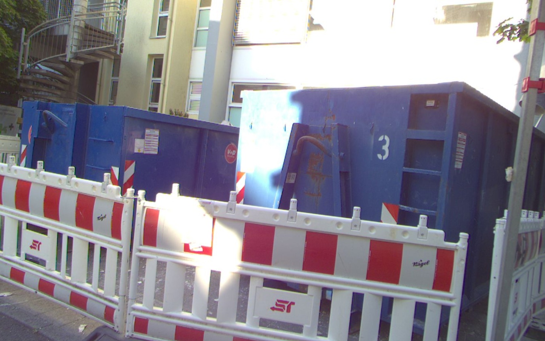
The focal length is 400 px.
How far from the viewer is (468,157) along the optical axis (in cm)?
351

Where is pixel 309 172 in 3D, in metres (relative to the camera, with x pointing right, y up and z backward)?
(0.36, -0.02, -3.94)

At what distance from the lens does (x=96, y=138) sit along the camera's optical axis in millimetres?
4679

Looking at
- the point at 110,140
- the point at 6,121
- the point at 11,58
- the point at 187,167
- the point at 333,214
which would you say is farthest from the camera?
the point at 6,121

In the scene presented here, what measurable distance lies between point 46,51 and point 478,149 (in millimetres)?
13785

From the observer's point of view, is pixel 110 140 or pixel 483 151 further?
pixel 110 140

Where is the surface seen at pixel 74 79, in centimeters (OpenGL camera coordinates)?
(-549, 241, -1090)

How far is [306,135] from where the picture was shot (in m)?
3.93

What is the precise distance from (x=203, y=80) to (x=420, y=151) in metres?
10.2

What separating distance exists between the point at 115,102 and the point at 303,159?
30.9 feet

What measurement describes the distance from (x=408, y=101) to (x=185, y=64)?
7.04 m

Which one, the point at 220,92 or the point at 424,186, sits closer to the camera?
the point at 424,186

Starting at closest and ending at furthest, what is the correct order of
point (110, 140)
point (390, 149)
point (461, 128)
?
point (461, 128), point (390, 149), point (110, 140)

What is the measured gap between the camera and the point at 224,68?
1194 centimetres

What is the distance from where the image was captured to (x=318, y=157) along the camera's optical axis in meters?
3.88

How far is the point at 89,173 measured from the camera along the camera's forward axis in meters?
4.75

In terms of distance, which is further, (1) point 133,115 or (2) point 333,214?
(1) point 133,115

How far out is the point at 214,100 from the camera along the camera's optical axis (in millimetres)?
11737

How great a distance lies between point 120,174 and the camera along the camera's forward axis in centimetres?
452

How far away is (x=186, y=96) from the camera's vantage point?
1296 cm

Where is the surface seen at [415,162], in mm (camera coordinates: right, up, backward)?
(1213, 64, -3434)

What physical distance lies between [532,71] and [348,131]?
2027 millimetres

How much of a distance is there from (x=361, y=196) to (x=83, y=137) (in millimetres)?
3355
